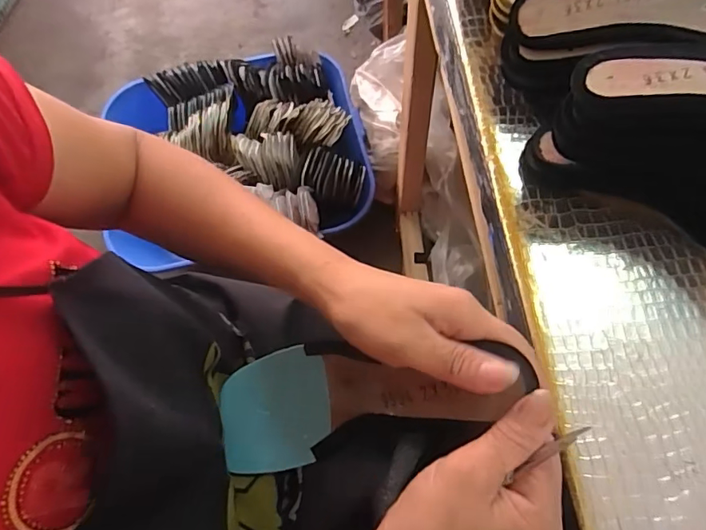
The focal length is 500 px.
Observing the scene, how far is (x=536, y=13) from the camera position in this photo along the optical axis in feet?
1.257

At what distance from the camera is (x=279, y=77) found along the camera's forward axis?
1.120 metres

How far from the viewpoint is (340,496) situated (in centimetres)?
45.1

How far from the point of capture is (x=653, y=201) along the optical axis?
0.352m

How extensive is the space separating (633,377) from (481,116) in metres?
0.231

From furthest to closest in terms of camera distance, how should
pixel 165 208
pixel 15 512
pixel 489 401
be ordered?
pixel 165 208
pixel 489 401
pixel 15 512

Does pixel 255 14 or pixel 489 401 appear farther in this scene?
pixel 255 14

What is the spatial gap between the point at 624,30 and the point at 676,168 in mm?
110

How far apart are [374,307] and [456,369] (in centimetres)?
5.5

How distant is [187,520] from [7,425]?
0.113 meters

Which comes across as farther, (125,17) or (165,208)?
(125,17)

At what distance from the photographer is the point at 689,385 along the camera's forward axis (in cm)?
31.9

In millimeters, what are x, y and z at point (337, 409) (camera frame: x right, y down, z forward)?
(-11, 103, 353)

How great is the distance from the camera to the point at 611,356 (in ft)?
1.078

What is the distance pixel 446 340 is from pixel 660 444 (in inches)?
6.36

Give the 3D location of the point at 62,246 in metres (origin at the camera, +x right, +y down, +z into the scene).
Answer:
(-0.150, -0.010, 0.257)

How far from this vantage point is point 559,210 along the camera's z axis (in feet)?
1.263

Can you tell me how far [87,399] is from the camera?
0.246 meters

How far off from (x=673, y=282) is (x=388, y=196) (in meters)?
0.798

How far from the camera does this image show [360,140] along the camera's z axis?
44.89 inches

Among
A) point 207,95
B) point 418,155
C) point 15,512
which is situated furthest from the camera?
point 207,95

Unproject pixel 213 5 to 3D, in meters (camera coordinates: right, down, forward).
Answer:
(-0.432, -0.804, 1.545)

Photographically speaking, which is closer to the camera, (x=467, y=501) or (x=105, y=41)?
(x=467, y=501)
